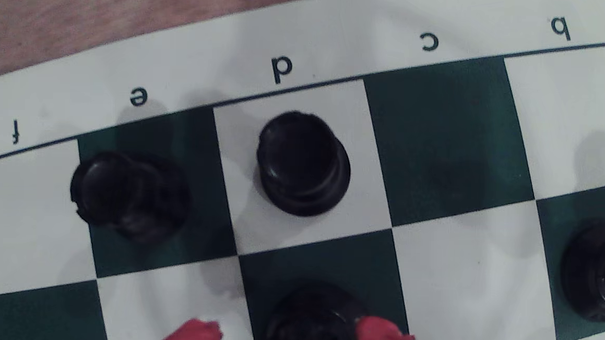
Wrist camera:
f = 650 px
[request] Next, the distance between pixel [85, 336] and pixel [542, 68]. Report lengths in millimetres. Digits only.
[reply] 137
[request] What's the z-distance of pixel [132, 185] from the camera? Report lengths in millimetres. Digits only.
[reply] 123
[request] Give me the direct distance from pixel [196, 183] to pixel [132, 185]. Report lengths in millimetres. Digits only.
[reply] 33
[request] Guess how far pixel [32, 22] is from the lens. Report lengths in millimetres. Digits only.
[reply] 164
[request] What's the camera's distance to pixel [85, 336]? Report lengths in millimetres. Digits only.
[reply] 153
